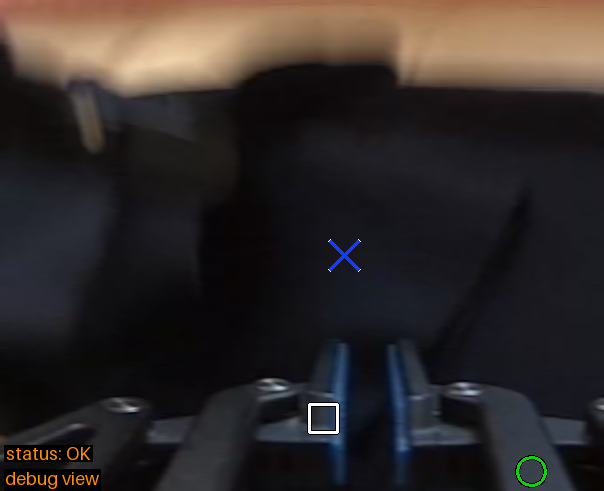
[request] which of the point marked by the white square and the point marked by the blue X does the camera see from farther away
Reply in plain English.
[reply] Ranking the point marked by the white square and the point marked by the blue X by depth, the farther comes out as the point marked by the blue X.
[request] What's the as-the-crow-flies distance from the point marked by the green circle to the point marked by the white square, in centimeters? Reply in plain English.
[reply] Straight-line distance, the point marked by the green circle to the point marked by the white square: 3.5 centimetres.
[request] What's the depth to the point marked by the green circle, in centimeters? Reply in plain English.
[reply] The camera's distance to the point marked by the green circle comes out to 7.1 centimetres.
